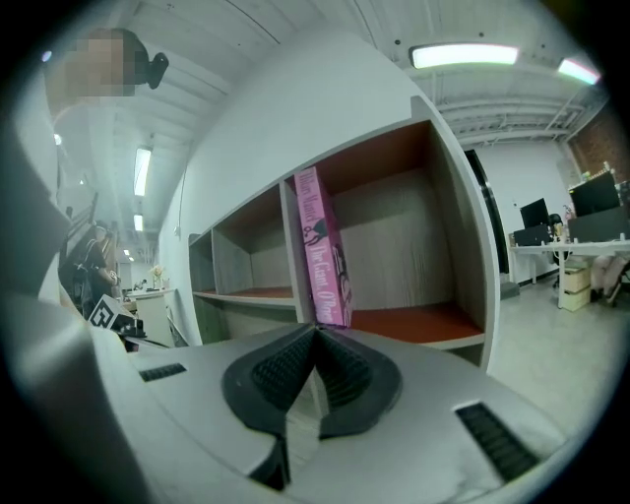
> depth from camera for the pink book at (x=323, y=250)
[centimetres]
About 17.4 cm
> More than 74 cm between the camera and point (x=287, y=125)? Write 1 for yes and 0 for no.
0
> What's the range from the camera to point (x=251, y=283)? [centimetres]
About 49.8 cm
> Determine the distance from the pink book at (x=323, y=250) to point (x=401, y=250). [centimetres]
About 18.7 cm
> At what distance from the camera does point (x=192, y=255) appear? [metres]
About 0.579 m
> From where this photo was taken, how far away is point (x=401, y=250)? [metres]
About 0.271 m
